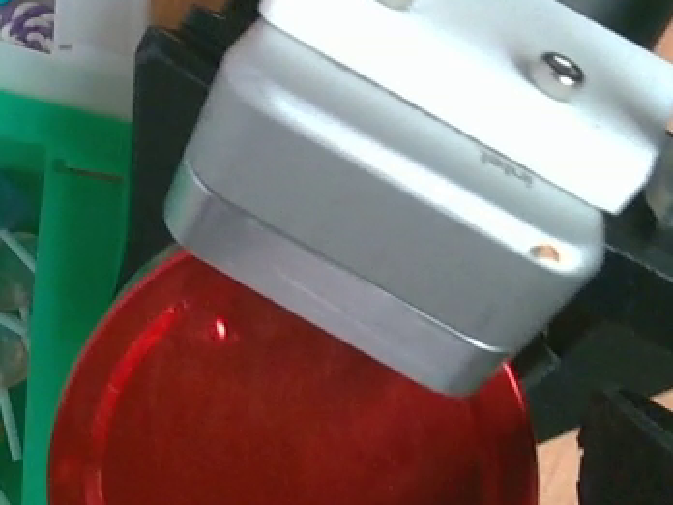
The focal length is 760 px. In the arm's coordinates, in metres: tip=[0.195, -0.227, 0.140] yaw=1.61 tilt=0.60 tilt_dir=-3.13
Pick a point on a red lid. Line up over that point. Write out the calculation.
Red lid: at (248, 471)
Where the gripper would land: (261, 436)
Offset right in the picture ≈ -0.002 m
Offset up in the picture ≈ -0.004 m
Picture right, in the arm's axes = (cos(yaw), sin(yaw)) = (cos(1.61), sin(1.61)) = (-0.039, 0.999)
Picture up, in the arm's axes = (-sin(yaw), cos(yaw)) = (-0.999, -0.039)
Move = offset right · picture right + offset up · picture up = -0.002 · (-0.039, 0.999) + (-0.004) · (-0.999, -0.039) = (0.004, -0.002) m
New position = tip + move = (0.195, -0.227) + (0.004, -0.002) = (0.199, -0.229) m
Length of the move = √(0.004² + (-0.002)²) = 0.004 m
Lined up already (within 0.02 m)? 0.004 < 0.02, so yes
